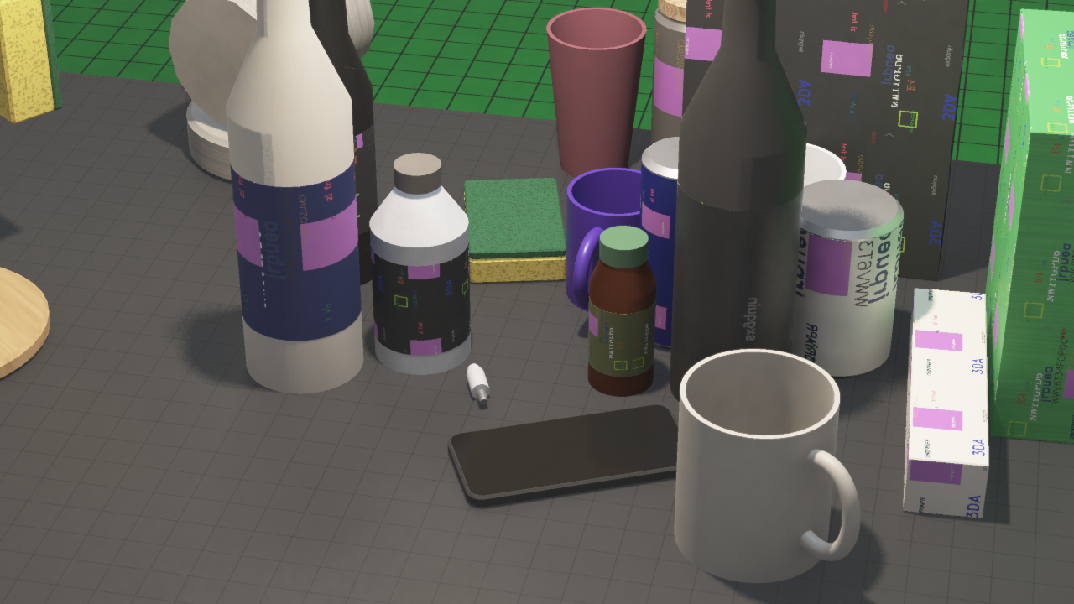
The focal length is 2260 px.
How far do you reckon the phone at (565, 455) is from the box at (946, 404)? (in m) 0.23 m
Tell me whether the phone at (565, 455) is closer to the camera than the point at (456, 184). yes
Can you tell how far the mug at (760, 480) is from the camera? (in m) 1.24 m
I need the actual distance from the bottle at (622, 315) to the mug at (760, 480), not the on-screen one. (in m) 0.20 m
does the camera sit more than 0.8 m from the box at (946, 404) yes
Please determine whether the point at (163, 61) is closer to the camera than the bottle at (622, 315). no
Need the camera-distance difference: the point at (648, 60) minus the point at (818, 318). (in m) 2.08 m
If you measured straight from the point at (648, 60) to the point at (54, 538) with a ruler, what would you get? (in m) 2.30 m
